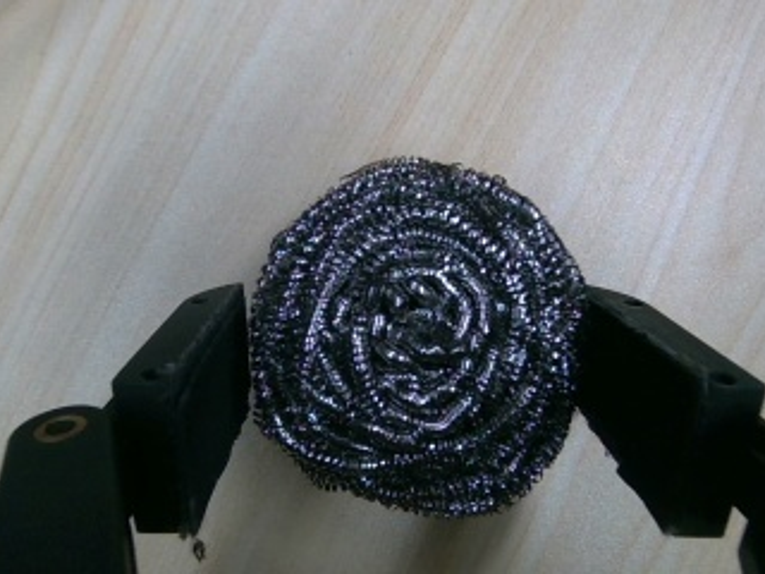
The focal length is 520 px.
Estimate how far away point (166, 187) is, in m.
0.12
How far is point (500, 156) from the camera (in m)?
0.12
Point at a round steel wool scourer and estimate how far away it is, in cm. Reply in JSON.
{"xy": [417, 304], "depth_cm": 7.7}
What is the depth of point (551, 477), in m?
0.12
